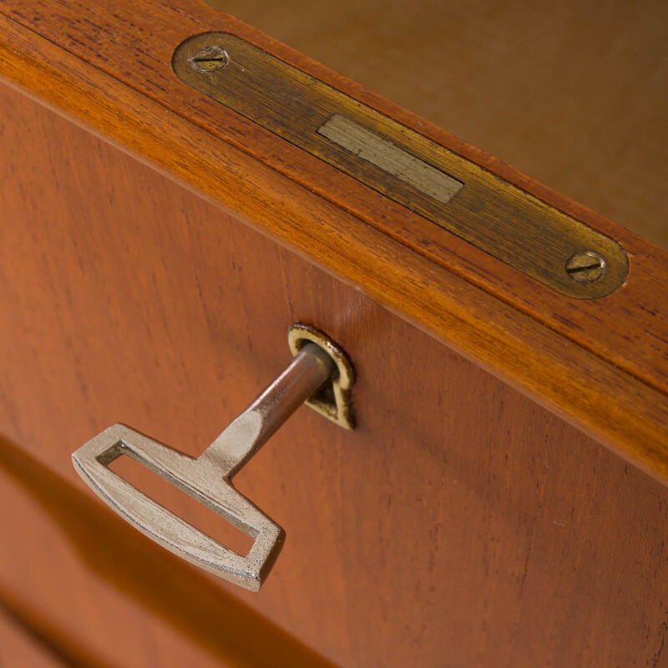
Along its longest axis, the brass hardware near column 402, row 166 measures 6.5 cm.
